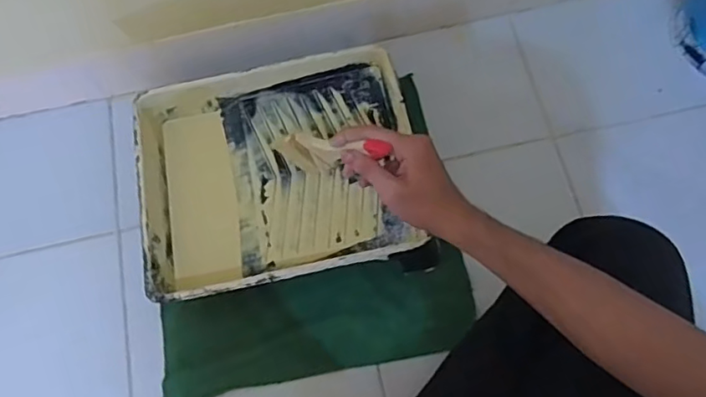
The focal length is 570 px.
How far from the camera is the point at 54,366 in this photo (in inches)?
32.18

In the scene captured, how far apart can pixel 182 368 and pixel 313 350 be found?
0.158 metres

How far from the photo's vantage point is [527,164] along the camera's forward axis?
0.780 metres

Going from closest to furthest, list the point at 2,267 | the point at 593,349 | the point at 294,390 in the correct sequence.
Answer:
the point at 593,349 < the point at 294,390 < the point at 2,267

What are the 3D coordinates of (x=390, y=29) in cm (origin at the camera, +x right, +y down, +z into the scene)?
(5.5, -24.9, 84.4)

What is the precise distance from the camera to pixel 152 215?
2.312 feet

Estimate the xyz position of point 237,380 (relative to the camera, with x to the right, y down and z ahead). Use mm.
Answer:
(-141, 222, 698)

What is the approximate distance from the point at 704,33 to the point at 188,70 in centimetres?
69.3

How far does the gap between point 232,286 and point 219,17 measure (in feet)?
1.124

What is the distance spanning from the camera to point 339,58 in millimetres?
762

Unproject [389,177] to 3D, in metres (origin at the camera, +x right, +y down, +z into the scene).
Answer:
(0.034, -0.019, 0.536)

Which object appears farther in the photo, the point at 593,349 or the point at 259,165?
the point at 259,165

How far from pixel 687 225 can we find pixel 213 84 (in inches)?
28.08

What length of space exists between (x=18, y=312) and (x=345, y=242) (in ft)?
1.627

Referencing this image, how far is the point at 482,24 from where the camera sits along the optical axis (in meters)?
0.827

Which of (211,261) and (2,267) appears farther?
(2,267)

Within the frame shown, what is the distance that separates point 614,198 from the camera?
90.0cm

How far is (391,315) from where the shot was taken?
69.3 cm

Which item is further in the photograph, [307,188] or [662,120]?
[662,120]

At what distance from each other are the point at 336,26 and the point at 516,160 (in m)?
0.321

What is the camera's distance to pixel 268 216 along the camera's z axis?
726 mm

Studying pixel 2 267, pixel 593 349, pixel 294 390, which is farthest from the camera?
pixel 2 267

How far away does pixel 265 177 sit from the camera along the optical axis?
0.744 metres
